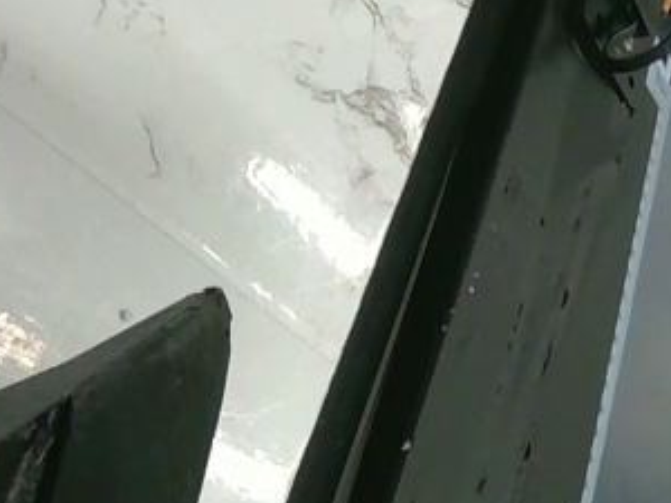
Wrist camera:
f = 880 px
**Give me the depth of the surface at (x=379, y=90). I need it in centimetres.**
Around 25.7 centimetres.

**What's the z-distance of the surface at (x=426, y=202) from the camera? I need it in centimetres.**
I'd estimate 28.4 centimetres.

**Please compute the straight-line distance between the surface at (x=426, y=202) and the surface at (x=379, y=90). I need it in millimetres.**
My estimate is 45 millimetres.

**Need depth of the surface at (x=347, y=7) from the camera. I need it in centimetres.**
That's 24.7 centimetres.

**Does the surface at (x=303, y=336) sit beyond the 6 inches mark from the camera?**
Yep

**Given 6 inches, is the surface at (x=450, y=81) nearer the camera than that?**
Nope

